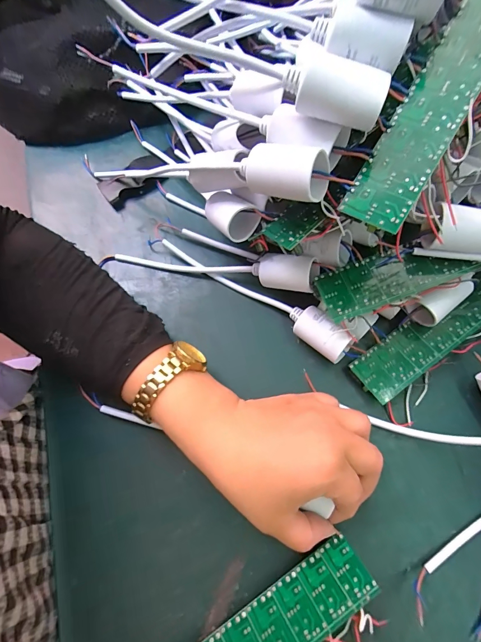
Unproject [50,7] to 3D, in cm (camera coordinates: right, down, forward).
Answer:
(-18.7, -30.9, 33.2)

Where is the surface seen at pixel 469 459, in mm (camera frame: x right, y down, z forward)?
(171, 103, 252)

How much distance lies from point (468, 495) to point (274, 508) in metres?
0.157

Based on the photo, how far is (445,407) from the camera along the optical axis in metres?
0.266

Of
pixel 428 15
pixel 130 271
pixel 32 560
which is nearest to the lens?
pixel 428 15

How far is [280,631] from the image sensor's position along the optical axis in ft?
0.704

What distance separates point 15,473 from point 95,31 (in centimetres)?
38.8

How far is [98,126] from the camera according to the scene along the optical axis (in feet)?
1.148

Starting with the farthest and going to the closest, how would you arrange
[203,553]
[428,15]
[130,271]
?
1. [130,271]
2. [203,553]
3. [428,15]

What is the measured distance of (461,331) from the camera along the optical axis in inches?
10.48

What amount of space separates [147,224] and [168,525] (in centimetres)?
25.9

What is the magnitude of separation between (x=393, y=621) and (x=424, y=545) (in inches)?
2.06

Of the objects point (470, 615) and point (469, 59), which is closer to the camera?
point (469, 59)

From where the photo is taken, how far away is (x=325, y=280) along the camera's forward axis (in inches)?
9.55

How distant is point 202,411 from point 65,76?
1.115ft

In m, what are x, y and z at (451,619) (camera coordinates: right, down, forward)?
(0.142, 0.200, 0.226)

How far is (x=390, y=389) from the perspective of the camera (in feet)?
0.836

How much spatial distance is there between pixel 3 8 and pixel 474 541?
2.052 feet

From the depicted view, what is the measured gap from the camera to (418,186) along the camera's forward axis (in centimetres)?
18.2

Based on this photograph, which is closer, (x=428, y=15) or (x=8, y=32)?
(x=428, y=15)

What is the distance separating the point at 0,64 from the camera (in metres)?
0.339

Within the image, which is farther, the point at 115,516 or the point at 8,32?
the point at 8,32

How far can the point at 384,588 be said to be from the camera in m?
0.233
